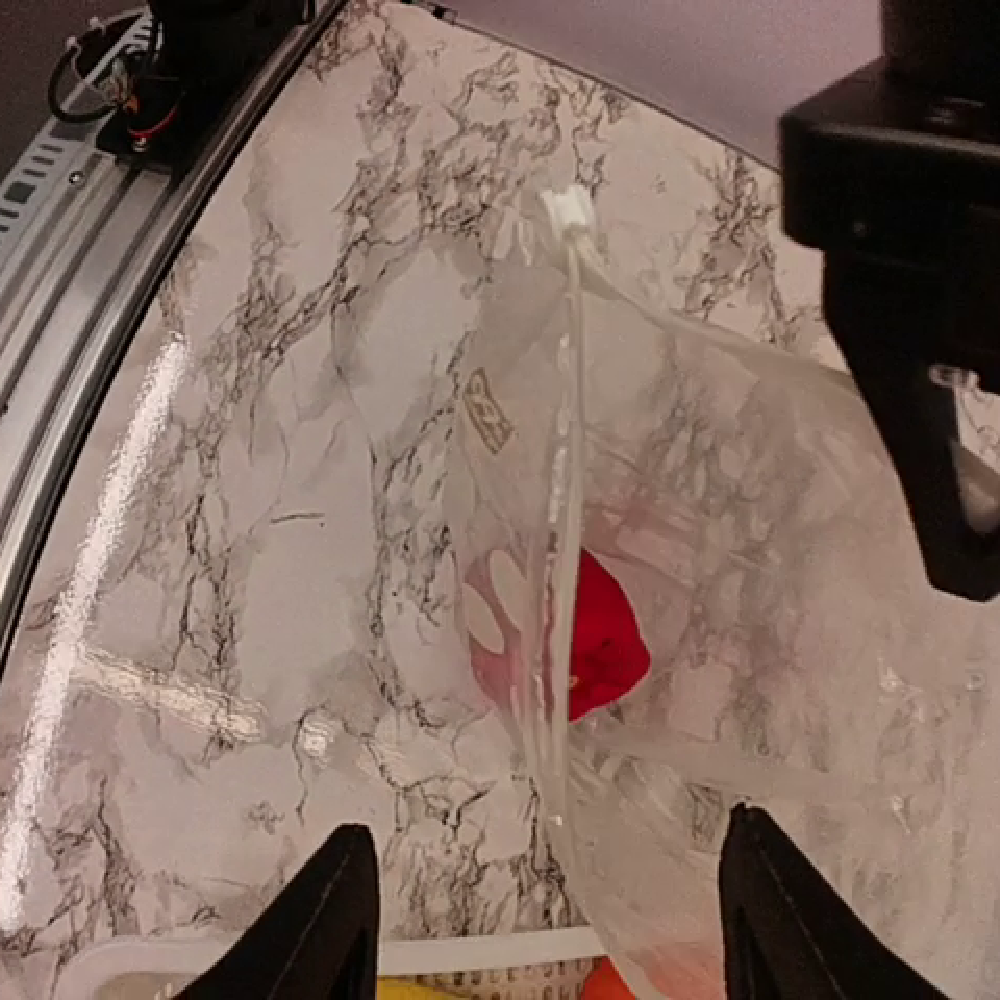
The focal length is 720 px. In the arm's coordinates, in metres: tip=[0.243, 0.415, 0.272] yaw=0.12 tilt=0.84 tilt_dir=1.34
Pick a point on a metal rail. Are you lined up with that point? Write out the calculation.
Metal rail: pixel (11, 394)
Where the gripper would land if lowered vertically: (347, 761)
Offset right in the picture ≈ -0.199 m
Offset up in the picture ≈ 0.170 m
Picture right, in the arm's axes = (cos(yaw), sin(yaw)) = (cos(0.12), sin(0.12)) = (0.993, 0.120)
Picture up, in the arm's axes = (-sin(yaw), cos(yaw)) = (-0.120, 0.993)
Move = offset right * picture right + offset up * picture up = -0.199 * (0.993, 0.120) + 0.170 * (-0.120, 0.993) = (-0.218, 0.145) m
Goal = tip + move = (0.243, 0.415) + (-0.218, 0.145) = (0.025, 0.560) m
Distance to move = sqrt((-0.218)^2 + 0.145^2) = 0.262 m
Lined up (within 0.02 m)? 0.262 >= 0.02, so no
